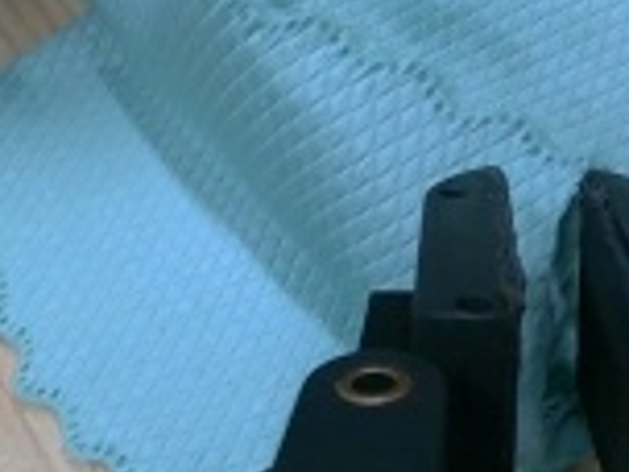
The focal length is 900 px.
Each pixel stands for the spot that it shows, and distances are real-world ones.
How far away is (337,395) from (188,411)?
6.9 centimetres

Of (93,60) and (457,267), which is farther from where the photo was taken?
(93,60)

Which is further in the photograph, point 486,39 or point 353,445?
point 486,39

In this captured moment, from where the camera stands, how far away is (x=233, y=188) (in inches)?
5.74

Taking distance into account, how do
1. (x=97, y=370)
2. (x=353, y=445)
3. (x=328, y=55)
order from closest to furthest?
(x=353, y=445)
(x=328, y=55)
(x=97, y=370)

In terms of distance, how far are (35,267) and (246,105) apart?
50mm

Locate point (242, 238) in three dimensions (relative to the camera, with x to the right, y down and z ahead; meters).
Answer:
(-0.010, 0.000, 0.144)

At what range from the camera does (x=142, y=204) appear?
0.509ft

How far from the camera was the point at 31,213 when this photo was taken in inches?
6.34

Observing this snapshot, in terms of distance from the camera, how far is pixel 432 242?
0.082 m

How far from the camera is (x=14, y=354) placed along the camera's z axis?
0.148 metres

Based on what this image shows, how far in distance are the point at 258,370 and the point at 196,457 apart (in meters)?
0.014

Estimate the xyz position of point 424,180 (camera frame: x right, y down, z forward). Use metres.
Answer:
(0.013, -0.007, 0.108)

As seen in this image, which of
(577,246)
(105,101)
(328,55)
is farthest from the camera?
(105,101)

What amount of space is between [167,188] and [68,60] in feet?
0.127

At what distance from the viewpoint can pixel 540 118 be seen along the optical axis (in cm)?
11.5

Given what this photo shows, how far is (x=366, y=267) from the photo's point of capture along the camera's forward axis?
109mm

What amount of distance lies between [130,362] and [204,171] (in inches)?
1.27

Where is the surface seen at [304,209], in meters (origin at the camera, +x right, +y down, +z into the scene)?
(-0.001, -0.004, 0.119)

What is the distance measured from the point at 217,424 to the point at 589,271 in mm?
62

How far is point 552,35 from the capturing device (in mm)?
122

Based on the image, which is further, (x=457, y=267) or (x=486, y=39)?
(x=486, y=39)

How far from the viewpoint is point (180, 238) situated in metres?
0.149
